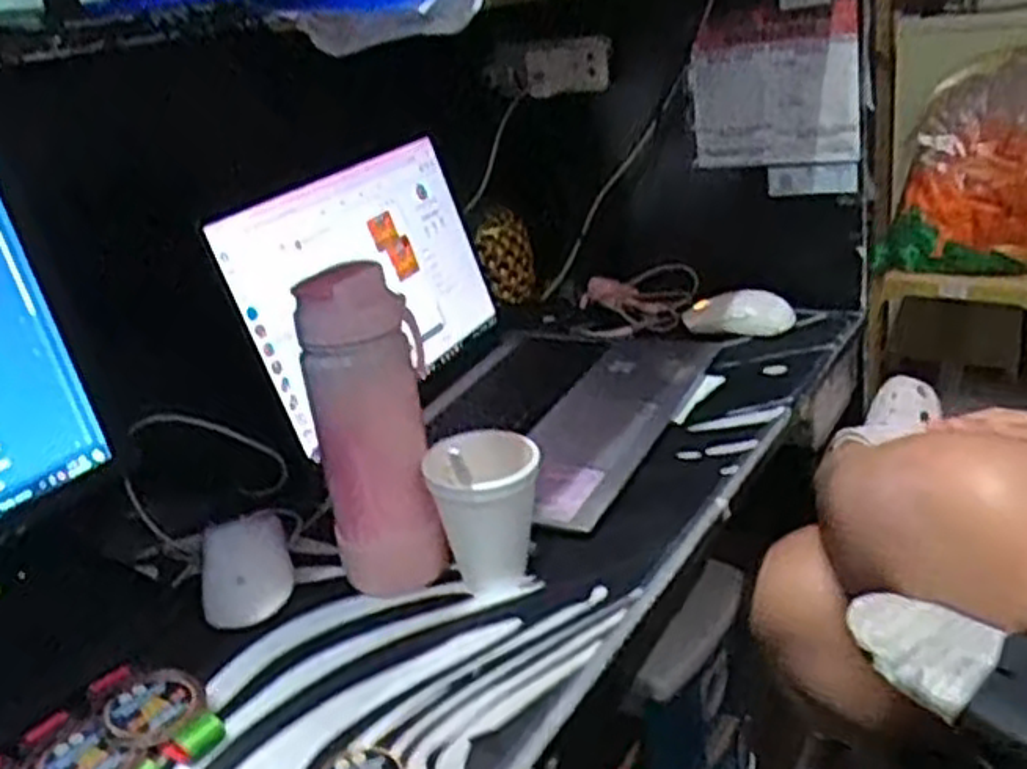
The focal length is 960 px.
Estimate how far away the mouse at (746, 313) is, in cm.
102.8
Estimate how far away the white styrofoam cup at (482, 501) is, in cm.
65.5
